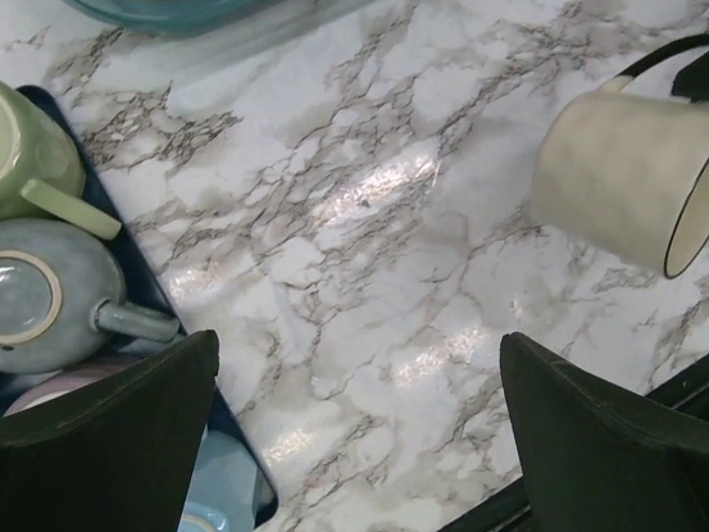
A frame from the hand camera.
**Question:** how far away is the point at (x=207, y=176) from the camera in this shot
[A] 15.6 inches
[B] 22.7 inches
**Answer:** A

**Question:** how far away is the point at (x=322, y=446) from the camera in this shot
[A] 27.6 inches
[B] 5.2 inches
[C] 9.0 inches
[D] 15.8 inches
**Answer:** D

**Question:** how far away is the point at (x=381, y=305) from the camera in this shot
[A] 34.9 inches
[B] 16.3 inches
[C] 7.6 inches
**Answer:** B

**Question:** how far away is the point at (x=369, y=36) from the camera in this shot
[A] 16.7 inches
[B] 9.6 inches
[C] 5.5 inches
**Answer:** A

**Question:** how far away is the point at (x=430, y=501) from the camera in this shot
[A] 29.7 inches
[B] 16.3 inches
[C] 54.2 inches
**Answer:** B

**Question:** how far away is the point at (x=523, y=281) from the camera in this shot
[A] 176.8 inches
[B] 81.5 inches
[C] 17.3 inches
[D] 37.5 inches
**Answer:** C

